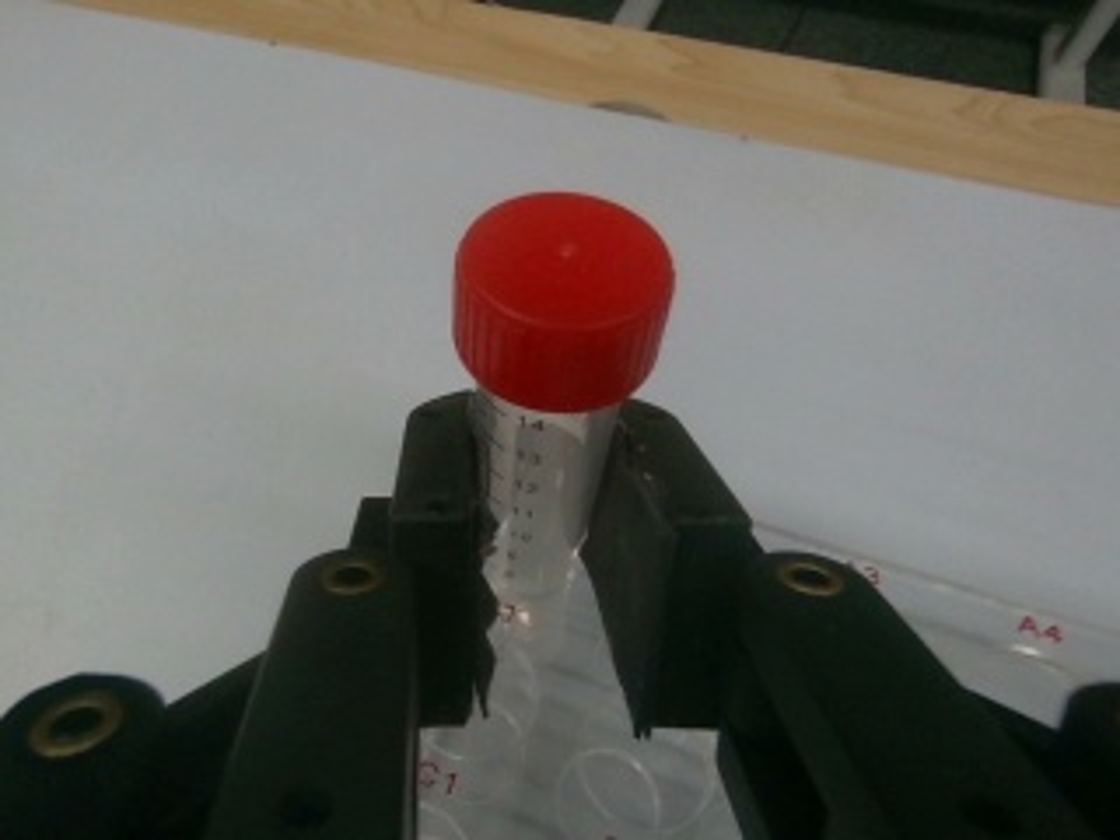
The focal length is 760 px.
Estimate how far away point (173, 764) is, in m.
0.063
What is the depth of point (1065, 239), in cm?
24.8
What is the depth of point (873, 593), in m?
0.070
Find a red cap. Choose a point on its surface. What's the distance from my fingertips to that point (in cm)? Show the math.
Where the fingertips would meet: pixel (520, 477), depth ~ 11.2 cm
Red cap: pixel (561, 257), depth ~ 6.6 cm
Ahead = object depth - fingertip depth = 6.6 - 11.2 = -4.6 cm
Right of the fingertips ~ 0.0 cm
Down from the fingertips ~ -2.2 cm
Distance = sqrt(ahead**2 + right**2 + down**2) = sqrt((-4.6)**2 + 0.0**2 + (-2.2)**2) = 5.1 cm
